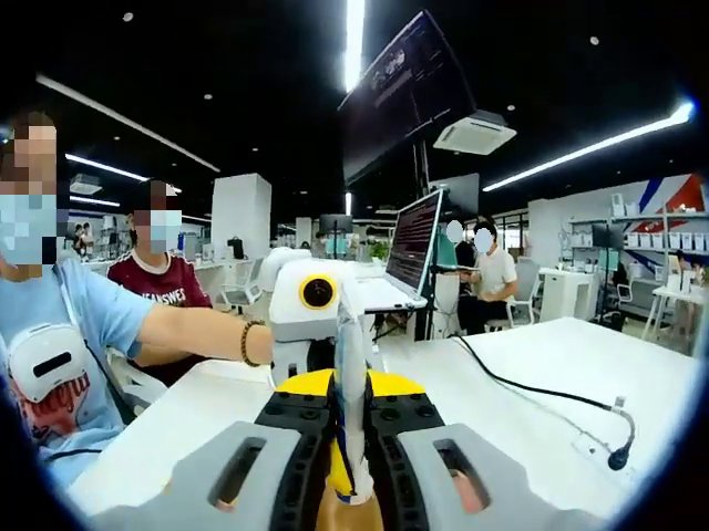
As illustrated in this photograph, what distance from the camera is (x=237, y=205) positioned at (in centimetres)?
405.8

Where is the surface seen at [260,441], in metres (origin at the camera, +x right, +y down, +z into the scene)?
(-0.026, 0.050, 0.048)

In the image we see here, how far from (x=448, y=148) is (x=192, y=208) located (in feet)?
18.45

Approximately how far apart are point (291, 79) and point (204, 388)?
8.933ft

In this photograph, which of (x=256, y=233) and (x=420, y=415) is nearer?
(x=420, y=415)

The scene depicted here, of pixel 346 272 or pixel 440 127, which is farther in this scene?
pixel 440 127

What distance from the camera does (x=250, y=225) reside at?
409.7 centimetres

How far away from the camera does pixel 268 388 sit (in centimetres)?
32.3

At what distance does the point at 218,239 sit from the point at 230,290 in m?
2.19

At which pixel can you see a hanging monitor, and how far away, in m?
[404,94], 0.449 m

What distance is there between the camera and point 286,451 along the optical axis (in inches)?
1.81

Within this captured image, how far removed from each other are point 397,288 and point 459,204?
1.34m

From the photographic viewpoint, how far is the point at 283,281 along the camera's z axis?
0.568 feet

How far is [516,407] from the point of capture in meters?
0.24

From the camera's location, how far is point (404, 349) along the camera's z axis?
0.50m

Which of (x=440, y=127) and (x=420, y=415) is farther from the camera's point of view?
(x=440, y=127)

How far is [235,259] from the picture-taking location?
3.76 meters

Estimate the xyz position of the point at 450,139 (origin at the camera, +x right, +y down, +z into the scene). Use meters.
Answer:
(1.318, -1.675, 2.593)

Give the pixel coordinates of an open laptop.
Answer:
[414, 259]
